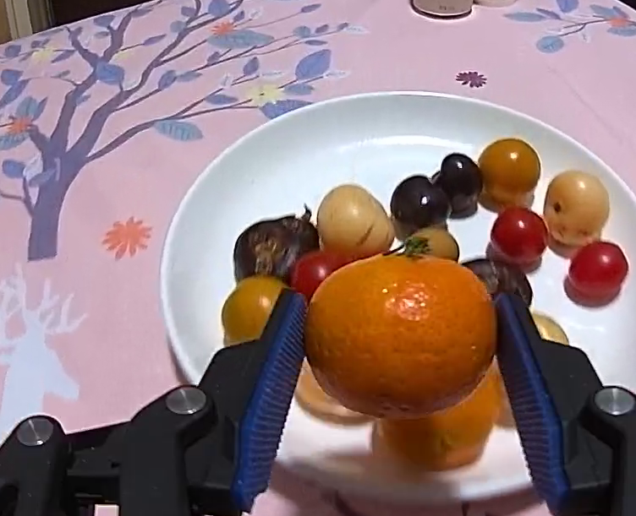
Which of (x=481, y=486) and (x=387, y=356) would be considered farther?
(x=481, y=486)

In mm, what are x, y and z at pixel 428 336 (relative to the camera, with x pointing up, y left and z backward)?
(-17, -22, -106)

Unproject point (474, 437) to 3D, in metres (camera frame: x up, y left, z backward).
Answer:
(-0.068, -0.055, -0.178)

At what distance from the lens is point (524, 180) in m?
0.28

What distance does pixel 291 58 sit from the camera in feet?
1.46

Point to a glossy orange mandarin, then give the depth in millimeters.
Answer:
[403, 333], 106 millimeters

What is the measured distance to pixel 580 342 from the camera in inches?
9.13

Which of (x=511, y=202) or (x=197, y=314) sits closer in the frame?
(x=197, y=314)

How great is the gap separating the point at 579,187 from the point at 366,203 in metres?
0.12

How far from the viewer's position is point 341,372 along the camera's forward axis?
0.367ft

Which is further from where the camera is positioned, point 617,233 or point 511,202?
point 511,202

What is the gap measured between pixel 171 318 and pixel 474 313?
0.507 feet

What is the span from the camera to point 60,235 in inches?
12.47

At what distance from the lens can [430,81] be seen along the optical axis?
0.41 metres

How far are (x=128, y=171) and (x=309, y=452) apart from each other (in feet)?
0.81

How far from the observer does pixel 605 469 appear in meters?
0.07

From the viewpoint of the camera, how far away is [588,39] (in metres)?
0.44

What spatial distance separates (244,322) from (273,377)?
0.12m
